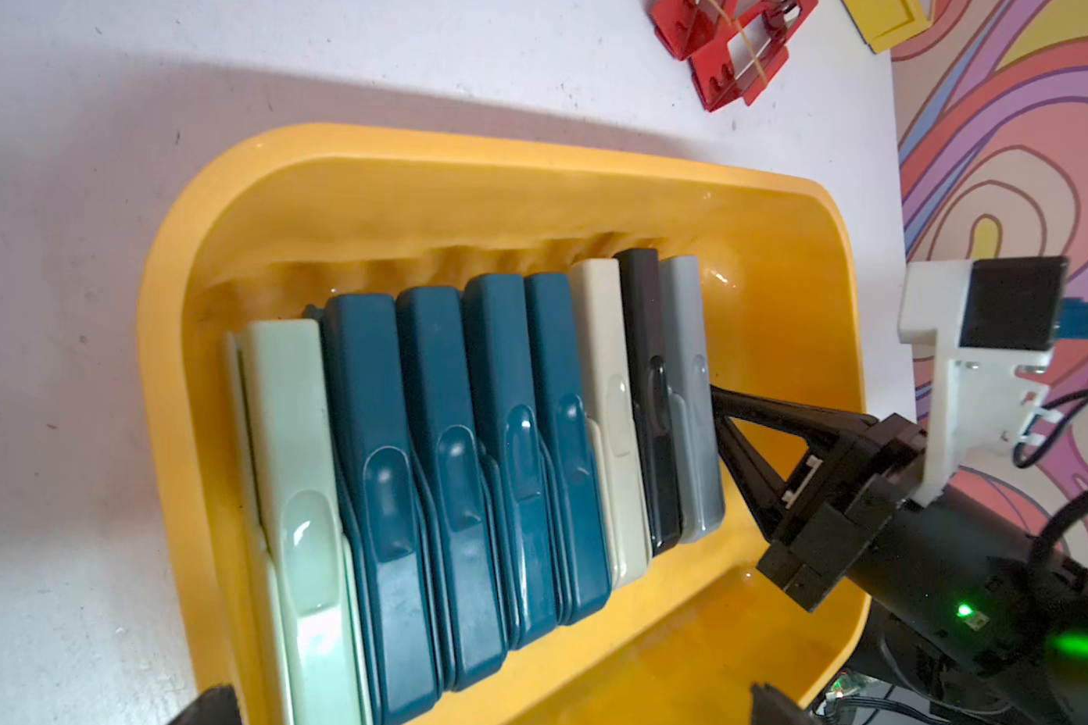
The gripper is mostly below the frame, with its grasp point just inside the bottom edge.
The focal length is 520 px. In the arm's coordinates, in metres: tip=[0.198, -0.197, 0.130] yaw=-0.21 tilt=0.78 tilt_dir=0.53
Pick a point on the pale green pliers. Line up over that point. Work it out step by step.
Pale green pliers: at (302, 530)
Where the gripper would land: (328, 605)
Offset right in the picture ≈ -0.008 m
Offset up in the picture ≈ 0.023 m
Picture right, in the arm's axes = (cos(yaw), sin(yaw)) = (cos(-0.21), sin(-0.21)) = (0.978, -0.208)
Picture up, in the arm's axes = (-sin(yaw), cos(yaw)) = (0.208, 0.978)
Move = offset right · picture right + offset up · picture up = -0.008 · (0.978, -0.208) + 0.023 · (0.208, 0.978) = (-0.003, 0.024) m
Goal = tip + move = (0.198, -0.197) + (-0.003, 0.024) = (0.195, -0.173) m
Length of the move = √((-0.003)² + 0.024²) = 0.024 m
Lined up already (within 0.02 m)? 0.024 ≥ 0.02, so no
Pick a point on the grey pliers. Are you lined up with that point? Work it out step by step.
Grey pliers: at (691, 399)
Where the gripper would land: (328, 605)
Offset right in the picture ≈ 0.183 m
Offset up in the picture ≈ 0.066 m
Picture right, in the arm's axes = (cos(yaw), sin(yaw)) = (cos(-0.21), sin(-0.21)) = (0.978, -0.208)
Picture up, in the arm's axes = (-sin(yaw), cos(yaw)) = (0.208, 0.978)
Move = offset right · picture right + offset up · picture up = 0.183 · (0.978, -0.208) + 0.066 · (0.208, 0.978) = (0.193, 0.026) m
Goal = tip + move = (0.198, -0.197) + (0.193, 0.026) = (0.391, -0.171) m
Length of the move = √(0.193² + 0.026²) = 0.195 m
Lined up (within 0.02 m)? 0.195 ≥ 0.02, so no
